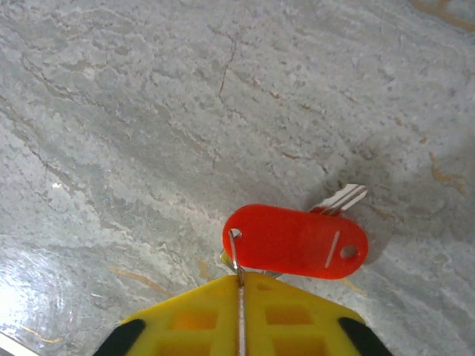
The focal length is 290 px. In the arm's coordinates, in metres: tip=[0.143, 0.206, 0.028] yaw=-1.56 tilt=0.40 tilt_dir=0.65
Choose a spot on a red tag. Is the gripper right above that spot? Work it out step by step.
Red tag: pixel (297, 241)
Going straight down, the gripper lands at: (251, 267)
Offset right in the picture ≈ 0.018 m
Offset up in the picture ≈ 0.016 m
Picture right, in the arm's axes = (cos(yaw), sin(yaw)) = (cos(-1.56), sin(-1.56)) = (0.011, -1.000)
Picture up, in the arm's axes = (-sin(yaw), cos(yaw)) = (1.000, 0.011)
Move = offset right * picture right + offset up * picture up = 0.018 * (0.011, -1.000) + 0.016 * (1.000, 0.011) = (0.016, -0.018) m
New position = tip + move = (0.143, 0.206) + (0.016, -0.018) = (0.159, 0.188) m
Distance to move = sqrt(0.016^2 + (-0.018)^2) = 0.024 m
Lined up (within 0.02 m)? 0.024 >= 0.02, so no
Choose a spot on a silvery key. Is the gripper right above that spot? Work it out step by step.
Silvery key: pixel (346, 196)
Going straight down, the gripper lands at: (251, 267)
Offset right in the picture ≈ 0.033 m
Offset up in the picture ≈ 0.028 m
Picture right, in the arm's axes = (cos(yaw), sin(yaw)) = (cos(-1.56), sin(-1.56)) = (0.011, -1.000)
Picture up, in the arm's axes = (-sin(yaw), cos(yaw)) = (1.000, 0.011)
Move = offset right * picture right + offset up * picture up = 0.033 * (0.011, -1.000) + 0.028 * (1.000, 0.011) = (0.028, -0.033) m
New position = tip + move = (0.143, 0.206) + (0.028, -0.033) = (0.171, 0.173) m
Distance to move = sqrt(0.028^2 + (-0.033)^2) = 0.043 m
Lined up (within 0.02 m)? 0.043 >= 0.02, so no
